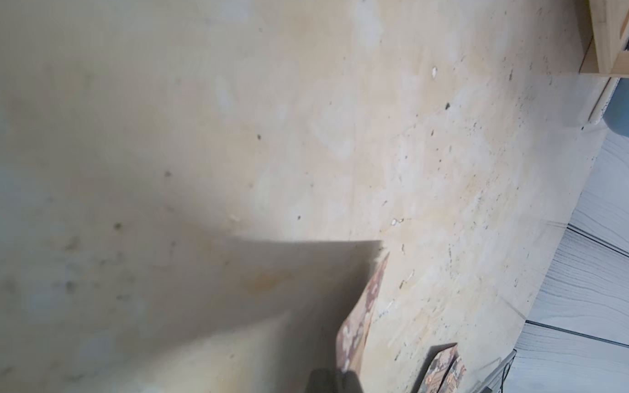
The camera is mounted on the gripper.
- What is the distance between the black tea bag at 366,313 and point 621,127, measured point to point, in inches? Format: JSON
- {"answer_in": 20.8}
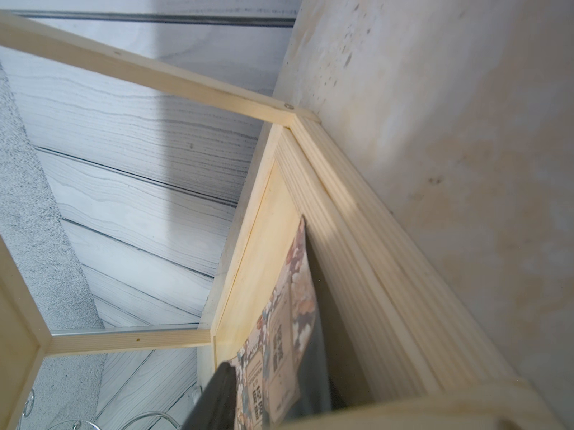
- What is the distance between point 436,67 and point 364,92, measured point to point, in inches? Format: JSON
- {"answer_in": 1.4}
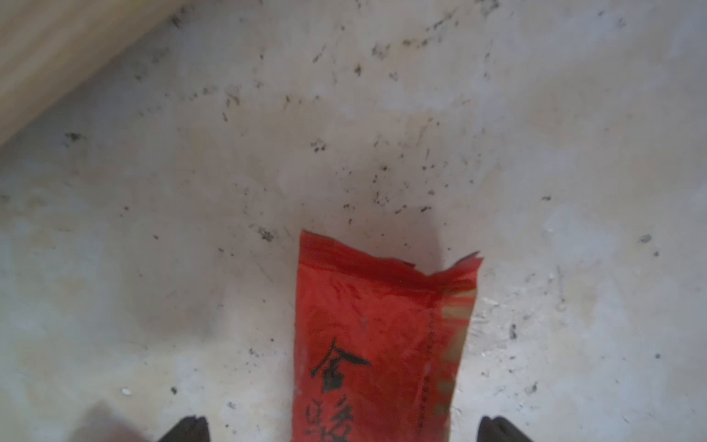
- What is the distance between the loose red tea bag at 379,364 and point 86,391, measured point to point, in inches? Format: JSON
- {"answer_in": 4.9}
